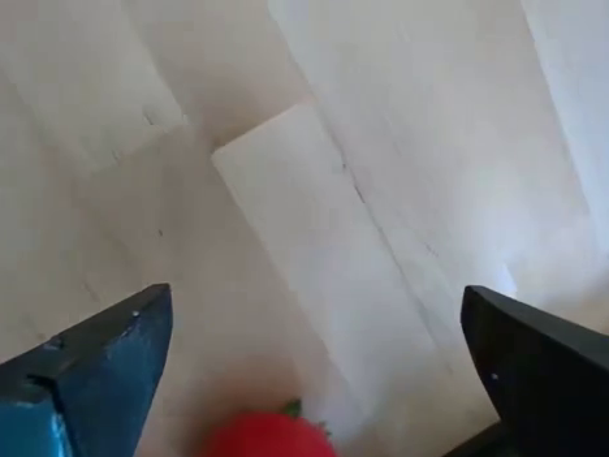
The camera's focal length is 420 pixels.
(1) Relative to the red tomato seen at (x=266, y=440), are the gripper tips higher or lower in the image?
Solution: higher
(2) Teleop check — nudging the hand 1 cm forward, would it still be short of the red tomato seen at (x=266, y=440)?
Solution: yes
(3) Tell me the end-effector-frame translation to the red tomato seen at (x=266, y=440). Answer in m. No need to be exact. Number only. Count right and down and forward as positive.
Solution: -0.02, 0.07, 0.03
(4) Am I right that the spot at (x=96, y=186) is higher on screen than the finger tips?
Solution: yes
